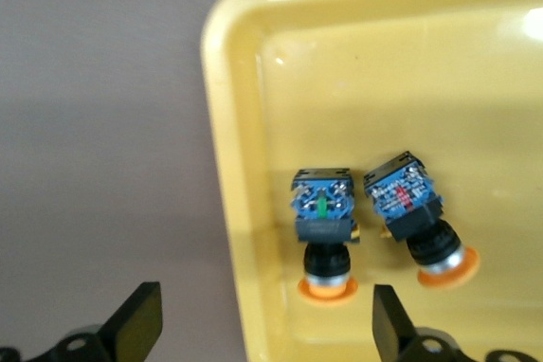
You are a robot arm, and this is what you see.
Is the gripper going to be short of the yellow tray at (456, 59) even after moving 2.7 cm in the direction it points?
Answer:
Yes
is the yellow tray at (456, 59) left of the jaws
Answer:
No
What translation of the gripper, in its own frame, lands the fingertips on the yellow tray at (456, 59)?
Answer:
10.5 cm to the right, then 11.2 cm up, then 6.1 cm forward
